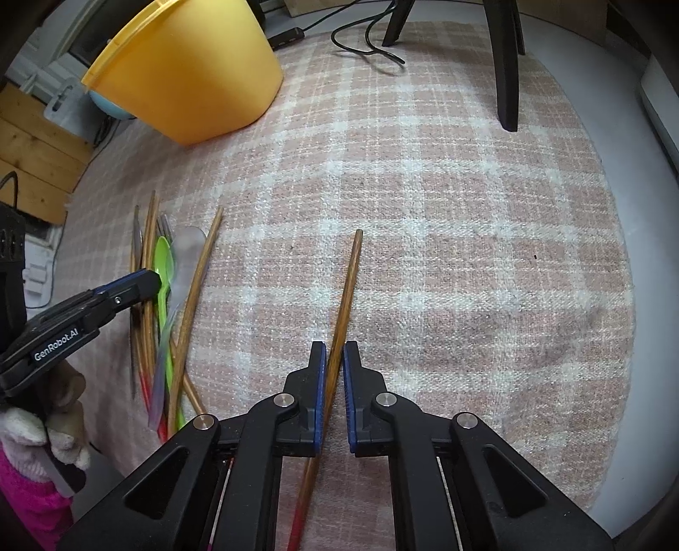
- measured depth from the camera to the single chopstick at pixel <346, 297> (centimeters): 13
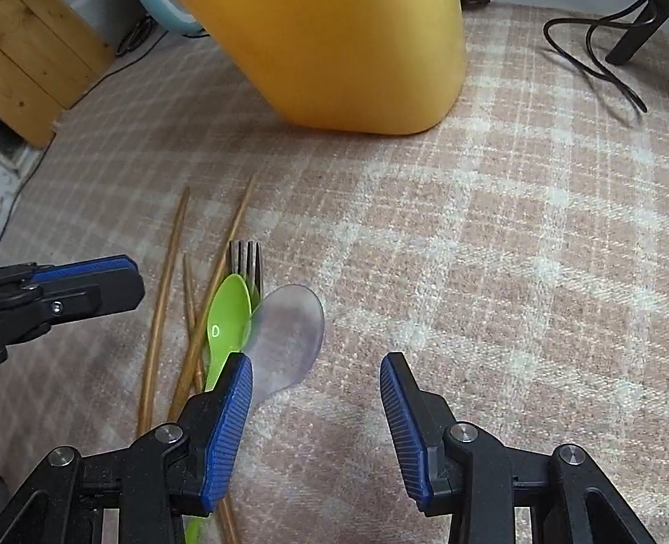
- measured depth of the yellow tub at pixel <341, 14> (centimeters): 13
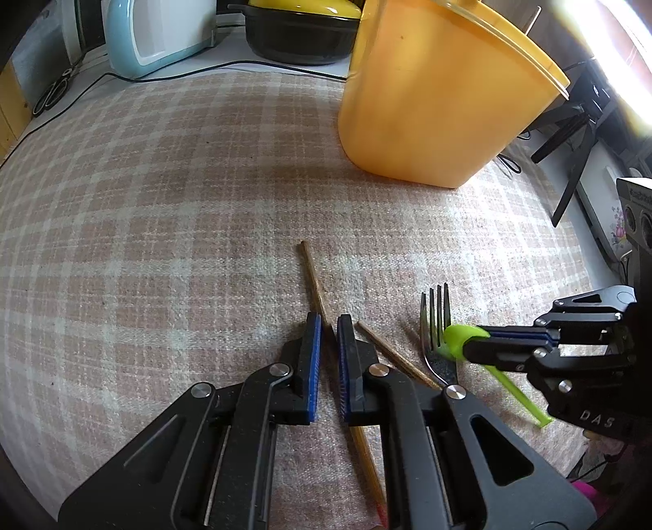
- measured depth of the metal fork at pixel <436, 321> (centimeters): 15
